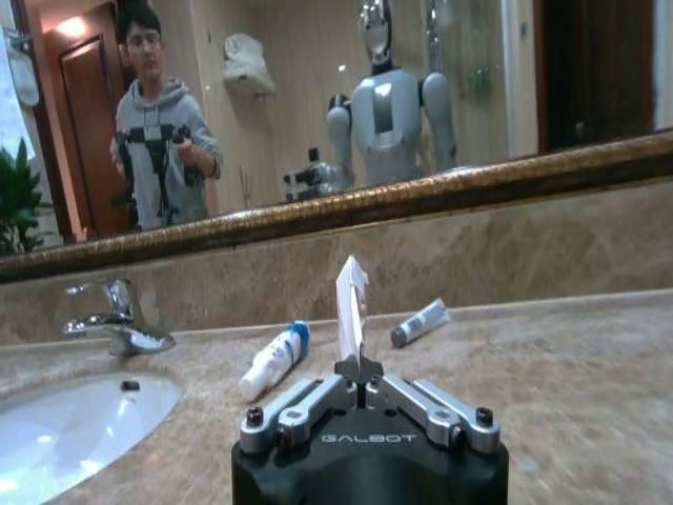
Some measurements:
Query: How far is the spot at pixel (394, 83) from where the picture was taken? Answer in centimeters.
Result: 135.5 centimeters
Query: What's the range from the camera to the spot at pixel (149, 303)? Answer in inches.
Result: 30.0 inches
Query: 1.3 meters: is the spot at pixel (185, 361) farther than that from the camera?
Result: no
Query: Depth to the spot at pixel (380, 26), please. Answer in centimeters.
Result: 132.0 centimeters
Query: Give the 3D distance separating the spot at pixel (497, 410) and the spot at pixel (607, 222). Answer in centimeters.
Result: 34.6 centimeters
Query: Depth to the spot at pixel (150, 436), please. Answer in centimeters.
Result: 41.5 centimeters
